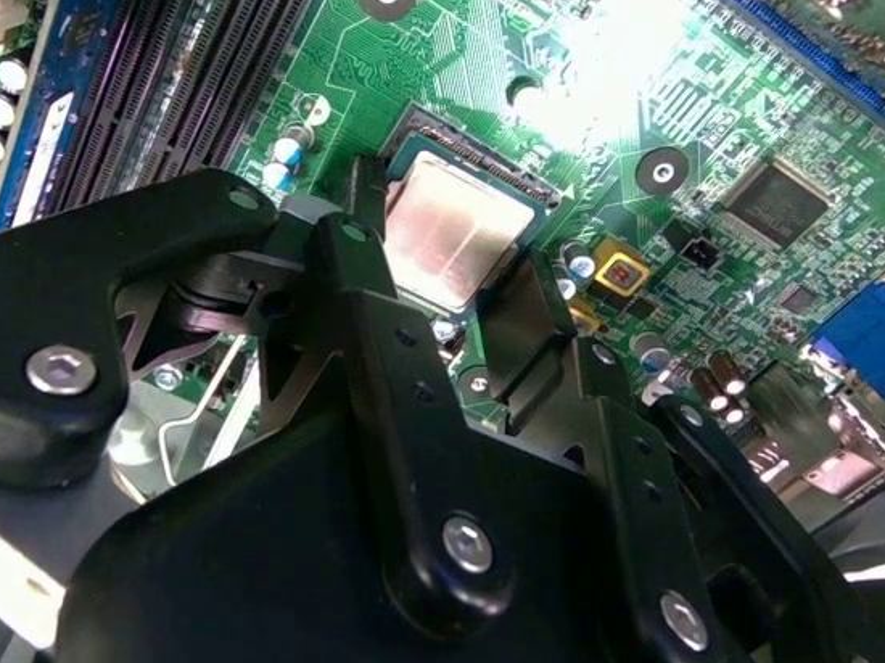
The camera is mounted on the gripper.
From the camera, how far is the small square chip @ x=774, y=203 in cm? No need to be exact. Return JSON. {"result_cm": 15}
